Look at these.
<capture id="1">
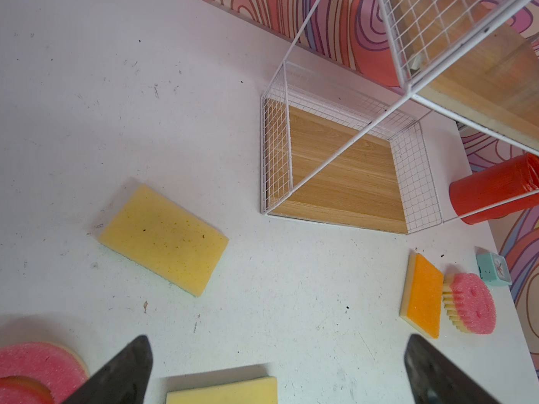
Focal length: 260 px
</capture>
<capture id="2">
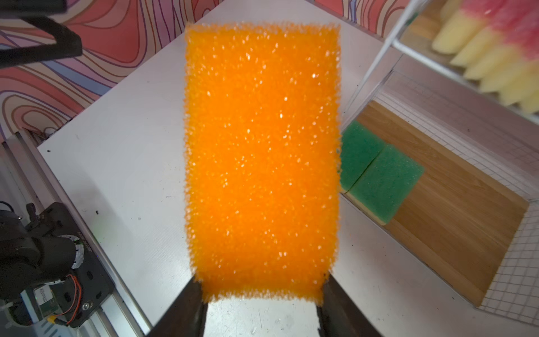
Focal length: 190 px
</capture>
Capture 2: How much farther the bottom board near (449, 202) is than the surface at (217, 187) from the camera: 22.3 centimetres.
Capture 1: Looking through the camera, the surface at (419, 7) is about 17.6 centimetres away.
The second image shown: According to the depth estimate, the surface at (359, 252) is 30.3 centimetres from the camera.
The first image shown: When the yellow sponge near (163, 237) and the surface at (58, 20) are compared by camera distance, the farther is the surface at (58, 20).
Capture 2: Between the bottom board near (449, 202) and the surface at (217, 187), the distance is 40.1 centimetres.
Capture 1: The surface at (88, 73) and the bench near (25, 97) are 7.1 centimetres apart.
